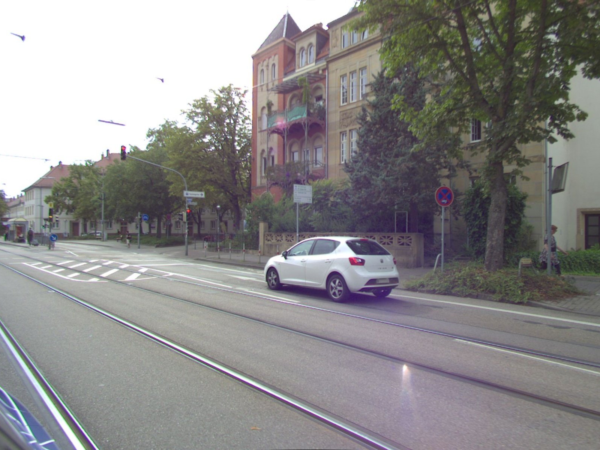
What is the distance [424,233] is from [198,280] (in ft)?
38.6

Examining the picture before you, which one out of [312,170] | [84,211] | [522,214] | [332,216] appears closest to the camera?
[522,214]

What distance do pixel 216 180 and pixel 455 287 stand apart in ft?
91.5

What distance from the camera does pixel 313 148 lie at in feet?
93.5

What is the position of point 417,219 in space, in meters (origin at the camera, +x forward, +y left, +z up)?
(16.52, -5.29, 0.24)

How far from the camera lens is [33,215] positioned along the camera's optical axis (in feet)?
253

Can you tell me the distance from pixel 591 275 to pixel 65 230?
8789 cm

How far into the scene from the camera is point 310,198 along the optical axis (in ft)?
53.6

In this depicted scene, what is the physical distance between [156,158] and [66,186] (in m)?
40.4

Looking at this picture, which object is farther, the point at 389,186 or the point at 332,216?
the point at 332,216

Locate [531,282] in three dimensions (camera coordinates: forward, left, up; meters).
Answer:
(9.14, -5.78, -1.39)

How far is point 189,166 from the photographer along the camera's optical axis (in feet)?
110

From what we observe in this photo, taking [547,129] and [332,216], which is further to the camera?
[332,216]

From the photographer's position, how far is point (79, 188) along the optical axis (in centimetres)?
7509

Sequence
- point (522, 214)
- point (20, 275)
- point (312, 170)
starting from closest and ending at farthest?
point (522, 214)
point (20, 275)
point (312, 170)

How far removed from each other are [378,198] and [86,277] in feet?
35.3

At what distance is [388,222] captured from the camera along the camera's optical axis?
19.1 m

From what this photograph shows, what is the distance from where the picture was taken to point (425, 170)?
53.7ft

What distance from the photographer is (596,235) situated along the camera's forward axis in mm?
20674

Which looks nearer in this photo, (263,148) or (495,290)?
(495,290)

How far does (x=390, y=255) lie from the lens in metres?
7.63

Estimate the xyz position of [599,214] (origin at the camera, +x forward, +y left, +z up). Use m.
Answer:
(20.64, -17.01, 0.56)

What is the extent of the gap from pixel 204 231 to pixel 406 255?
70448 millimetres
